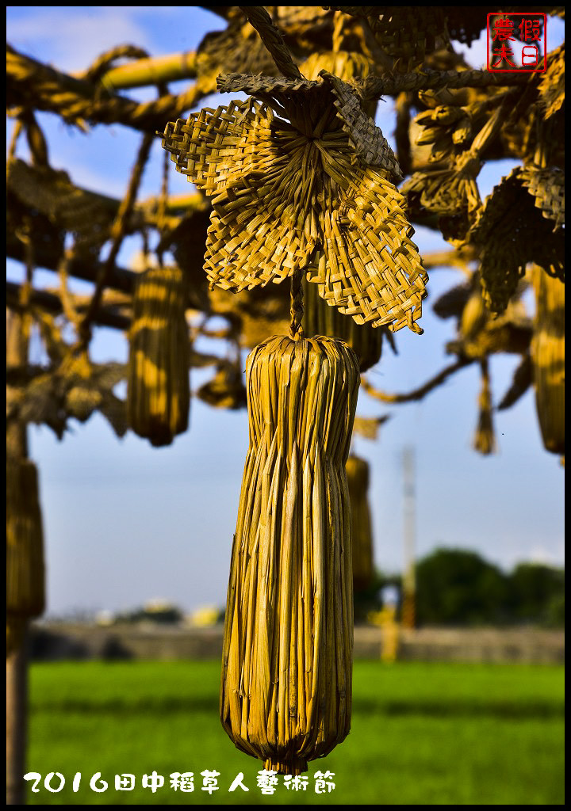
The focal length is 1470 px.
In camera coordinates, the straw rope near (271, 39) has a depth of 158 cm.
The distance separating the straw sculpture near (292, 560) and the straw rope near (271, 39) is roughly 56 cm.
In the comparison between the surface at (475, 130) and the surface at (220, 272), the closer to the camera is the surface at (220, 272).
Along the camera's viewing axis, the straw sculpture near (292, 560) is 147 cm out.
Straight-line distance, the surface at (277, 578) to the surface at (341, 561): 7 cm.
The surface at (277, 578) appears at a camera distance of 147 cm.
